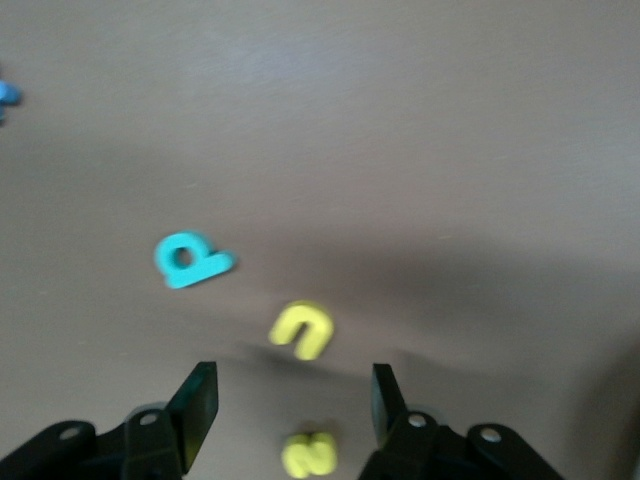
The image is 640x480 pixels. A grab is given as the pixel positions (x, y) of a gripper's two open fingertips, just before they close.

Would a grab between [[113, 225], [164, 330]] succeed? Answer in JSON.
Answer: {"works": false, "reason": "misses"}

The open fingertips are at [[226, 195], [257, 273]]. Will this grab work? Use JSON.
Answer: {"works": false, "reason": "slips"}

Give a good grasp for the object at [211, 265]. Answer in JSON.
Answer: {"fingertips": [[176, 208], [216, 297]]}

